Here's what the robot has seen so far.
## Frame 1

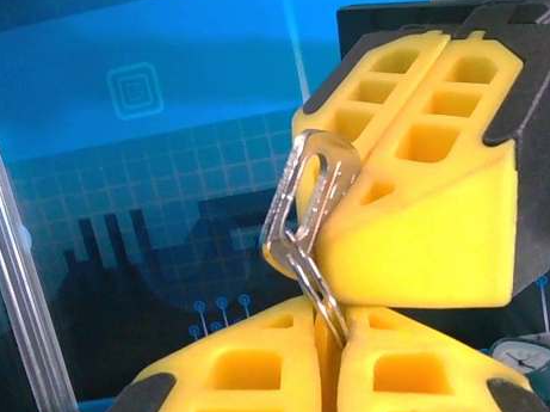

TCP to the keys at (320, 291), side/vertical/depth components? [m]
left: 0.001 m, up: 0.016 m, back: 0.007 m
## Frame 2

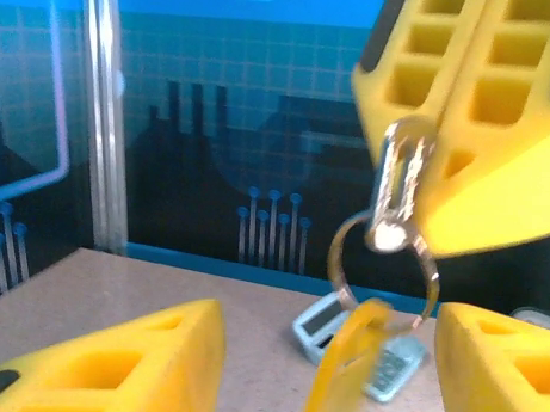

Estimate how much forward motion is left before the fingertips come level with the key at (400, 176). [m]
0.006 m
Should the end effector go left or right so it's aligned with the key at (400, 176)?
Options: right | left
right
